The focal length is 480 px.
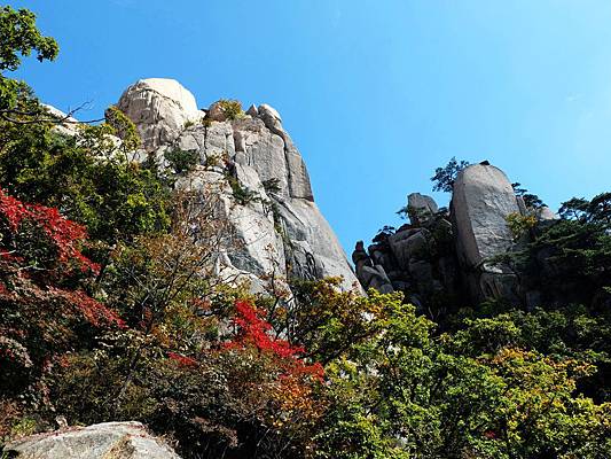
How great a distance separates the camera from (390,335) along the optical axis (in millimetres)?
10217

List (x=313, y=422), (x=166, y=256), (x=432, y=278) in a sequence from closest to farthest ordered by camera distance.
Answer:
(x=313, y=422)
(x=166, y=256)
(x=432, y=278)

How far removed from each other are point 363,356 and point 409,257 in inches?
1058

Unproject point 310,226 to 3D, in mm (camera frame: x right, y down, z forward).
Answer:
(275, -173, 28687)

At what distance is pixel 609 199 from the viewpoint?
27.2 m

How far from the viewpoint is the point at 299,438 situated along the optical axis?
371 inches

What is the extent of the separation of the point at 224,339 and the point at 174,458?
713 centimetres

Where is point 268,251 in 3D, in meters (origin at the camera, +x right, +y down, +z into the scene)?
(-1.70, 1.04, 22.13)

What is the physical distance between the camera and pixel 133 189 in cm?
1673

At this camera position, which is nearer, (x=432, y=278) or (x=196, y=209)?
(x=196, y=209)

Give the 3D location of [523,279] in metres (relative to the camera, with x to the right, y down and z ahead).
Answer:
(12.44, 2.85, 27.24)

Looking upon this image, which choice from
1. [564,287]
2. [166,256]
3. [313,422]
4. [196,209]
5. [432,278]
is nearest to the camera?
[313,422]

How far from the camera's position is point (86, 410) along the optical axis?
963cm

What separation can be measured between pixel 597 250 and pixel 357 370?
758 inches

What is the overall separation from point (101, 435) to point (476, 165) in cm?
3467

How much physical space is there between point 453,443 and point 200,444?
488 cm

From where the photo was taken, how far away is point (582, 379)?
1869cm

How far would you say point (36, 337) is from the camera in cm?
867

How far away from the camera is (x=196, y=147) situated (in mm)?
29633

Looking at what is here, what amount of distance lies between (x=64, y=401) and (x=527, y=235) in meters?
28.6

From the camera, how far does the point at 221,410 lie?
9471mm

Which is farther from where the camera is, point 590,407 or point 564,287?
point 564,287
